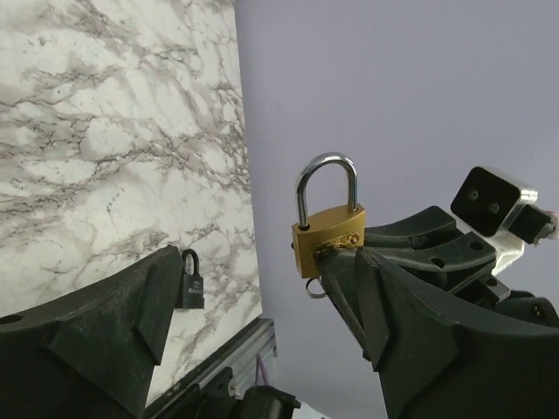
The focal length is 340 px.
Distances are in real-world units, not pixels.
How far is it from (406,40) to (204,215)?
0.524 meters

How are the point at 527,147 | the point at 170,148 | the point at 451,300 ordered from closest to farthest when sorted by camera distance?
the point at 451,300
the point at 170,148
the point at 527,147

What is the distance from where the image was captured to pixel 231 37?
0.735 meters

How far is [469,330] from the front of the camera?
6.3 centimetres

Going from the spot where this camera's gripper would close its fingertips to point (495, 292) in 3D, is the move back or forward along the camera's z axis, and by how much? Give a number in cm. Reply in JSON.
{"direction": "forward", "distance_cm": 5.8}

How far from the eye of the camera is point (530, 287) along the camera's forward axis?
0.619 meters

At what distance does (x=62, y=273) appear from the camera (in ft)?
1.098

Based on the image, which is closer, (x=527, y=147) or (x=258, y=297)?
(x=527, y=147)

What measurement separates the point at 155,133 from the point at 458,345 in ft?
1.595

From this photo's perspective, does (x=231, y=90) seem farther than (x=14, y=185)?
Yes

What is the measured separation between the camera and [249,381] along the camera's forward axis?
0.680 m

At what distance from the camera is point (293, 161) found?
2.500 ft

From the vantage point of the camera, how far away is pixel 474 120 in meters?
0.643

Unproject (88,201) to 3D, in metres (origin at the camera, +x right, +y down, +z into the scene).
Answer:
(-0.210, -0.014, 0.369)

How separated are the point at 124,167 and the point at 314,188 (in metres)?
0.423

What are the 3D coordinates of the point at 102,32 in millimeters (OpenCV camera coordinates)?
(-215, -216, 404)

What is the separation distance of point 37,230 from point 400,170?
0.609m

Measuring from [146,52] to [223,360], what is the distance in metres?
0.503

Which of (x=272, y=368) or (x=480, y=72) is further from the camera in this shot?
(x=272, y=368)

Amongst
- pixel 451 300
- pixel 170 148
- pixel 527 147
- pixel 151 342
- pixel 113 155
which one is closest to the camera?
pixel 451 300

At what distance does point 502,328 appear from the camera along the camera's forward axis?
0.064 m

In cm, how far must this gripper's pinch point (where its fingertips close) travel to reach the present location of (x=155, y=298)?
4.9

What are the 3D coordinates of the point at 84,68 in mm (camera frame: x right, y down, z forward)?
(-220, -161, 376)

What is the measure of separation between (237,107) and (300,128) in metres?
0.145

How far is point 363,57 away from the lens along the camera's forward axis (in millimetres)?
705

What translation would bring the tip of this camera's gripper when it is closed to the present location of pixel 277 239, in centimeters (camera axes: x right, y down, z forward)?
(-0.5, 4.0, 63.4)

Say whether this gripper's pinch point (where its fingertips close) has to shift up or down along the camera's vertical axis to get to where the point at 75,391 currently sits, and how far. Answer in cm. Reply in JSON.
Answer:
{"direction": "down", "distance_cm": 2.0}
